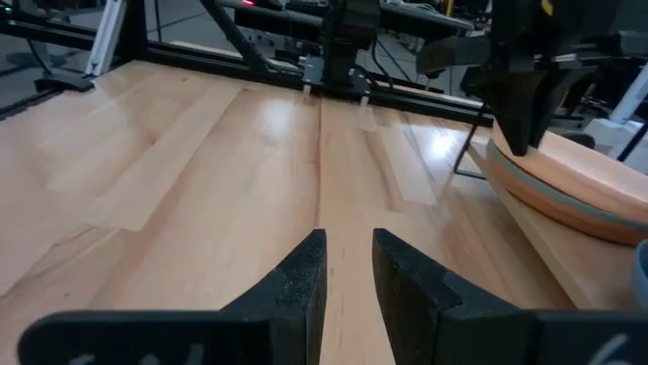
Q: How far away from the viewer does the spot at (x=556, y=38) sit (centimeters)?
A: Around 24.8 centimeters.
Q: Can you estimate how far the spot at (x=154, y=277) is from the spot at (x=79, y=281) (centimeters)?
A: My estimate is 4.2 centimeters.
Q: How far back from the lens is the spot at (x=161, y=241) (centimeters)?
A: I'd say 23.9 centimeters.
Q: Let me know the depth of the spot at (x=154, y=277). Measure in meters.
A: Approximately 0.213 meters.
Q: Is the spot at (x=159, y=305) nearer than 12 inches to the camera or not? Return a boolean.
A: true
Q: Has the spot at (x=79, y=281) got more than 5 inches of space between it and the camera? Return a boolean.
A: true
